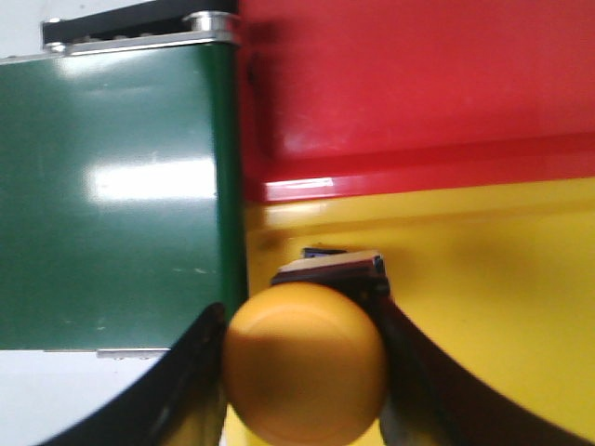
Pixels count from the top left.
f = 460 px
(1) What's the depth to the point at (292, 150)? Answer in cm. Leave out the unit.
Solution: 28.7
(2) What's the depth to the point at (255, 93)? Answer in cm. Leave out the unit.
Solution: 28.7
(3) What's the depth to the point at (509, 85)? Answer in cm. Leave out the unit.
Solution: 26.8
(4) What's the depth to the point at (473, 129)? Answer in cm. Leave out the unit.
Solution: 27.2
